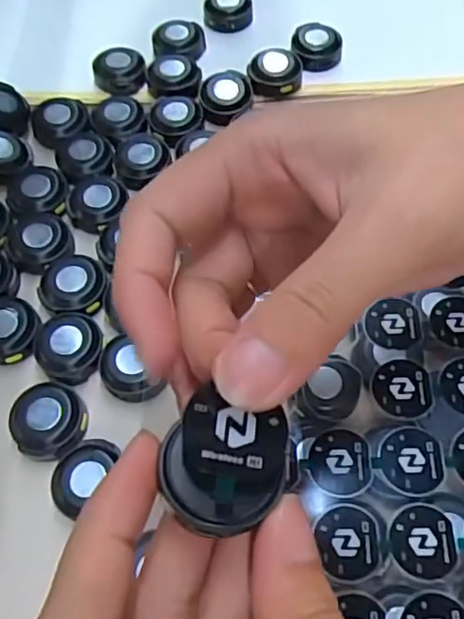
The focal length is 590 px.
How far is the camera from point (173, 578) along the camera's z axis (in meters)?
0.133

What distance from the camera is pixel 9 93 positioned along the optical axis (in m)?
0.315

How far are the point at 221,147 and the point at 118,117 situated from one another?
0.175 metres

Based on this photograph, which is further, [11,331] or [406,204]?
[11,331]

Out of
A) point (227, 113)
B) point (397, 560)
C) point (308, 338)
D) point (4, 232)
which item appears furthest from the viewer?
point (227, 113)

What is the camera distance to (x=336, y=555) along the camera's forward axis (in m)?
0.208

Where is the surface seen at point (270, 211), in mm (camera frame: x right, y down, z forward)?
(11, -28, 166)

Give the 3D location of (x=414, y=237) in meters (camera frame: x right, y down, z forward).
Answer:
(0.044, -0.017, 0.141)

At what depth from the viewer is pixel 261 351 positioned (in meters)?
0.133

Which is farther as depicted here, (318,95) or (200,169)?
(318,95)

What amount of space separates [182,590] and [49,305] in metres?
0.164

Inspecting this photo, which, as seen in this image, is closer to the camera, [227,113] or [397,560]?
[397,560]

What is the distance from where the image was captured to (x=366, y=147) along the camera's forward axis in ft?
0.494

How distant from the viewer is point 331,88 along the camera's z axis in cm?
33.3

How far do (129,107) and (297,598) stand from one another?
26.5 cm

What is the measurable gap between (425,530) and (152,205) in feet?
0.493

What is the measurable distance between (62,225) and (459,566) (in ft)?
0.734

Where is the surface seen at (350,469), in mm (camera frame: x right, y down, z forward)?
(45, 61, 222)

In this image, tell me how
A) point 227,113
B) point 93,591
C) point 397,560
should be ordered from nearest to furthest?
point 93,591, point 397,560, point 227,113

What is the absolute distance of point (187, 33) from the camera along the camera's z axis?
13.49 inches

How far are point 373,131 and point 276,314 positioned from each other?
0.057 meters

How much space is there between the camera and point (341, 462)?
0.732ft

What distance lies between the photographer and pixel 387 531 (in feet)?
0.696
